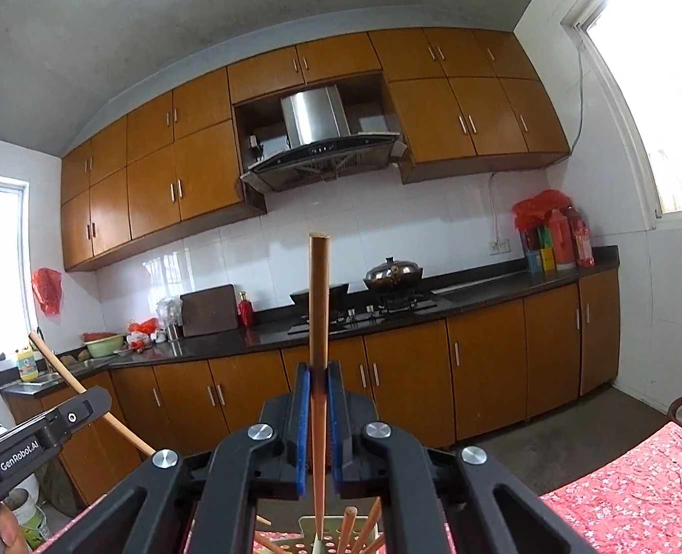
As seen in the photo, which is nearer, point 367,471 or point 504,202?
point 367,471

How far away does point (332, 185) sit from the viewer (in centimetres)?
186.9

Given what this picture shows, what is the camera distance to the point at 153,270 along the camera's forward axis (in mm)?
1956

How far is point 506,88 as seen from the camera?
4.684 feet

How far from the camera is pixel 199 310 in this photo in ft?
6.103

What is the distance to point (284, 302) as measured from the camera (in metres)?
1.890

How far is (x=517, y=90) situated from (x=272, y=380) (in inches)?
85.40

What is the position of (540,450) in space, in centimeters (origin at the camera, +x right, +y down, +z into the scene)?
(97.5, 80.0, 106.8)

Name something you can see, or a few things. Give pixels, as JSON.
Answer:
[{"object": "tablecloth", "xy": [634, 504]}]

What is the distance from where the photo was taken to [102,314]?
6.535 ft

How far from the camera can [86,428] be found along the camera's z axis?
106.6 cm

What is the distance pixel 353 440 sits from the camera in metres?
0.075

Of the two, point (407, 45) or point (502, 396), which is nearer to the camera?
point (502, 396)

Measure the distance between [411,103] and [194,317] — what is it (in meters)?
1.859

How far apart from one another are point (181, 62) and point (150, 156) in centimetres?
77.4

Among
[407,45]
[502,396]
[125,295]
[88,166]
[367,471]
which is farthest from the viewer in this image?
[125,295]

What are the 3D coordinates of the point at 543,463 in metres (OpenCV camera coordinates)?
(0.937, 0.810, 0.975)

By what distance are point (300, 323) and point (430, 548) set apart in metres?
1.619
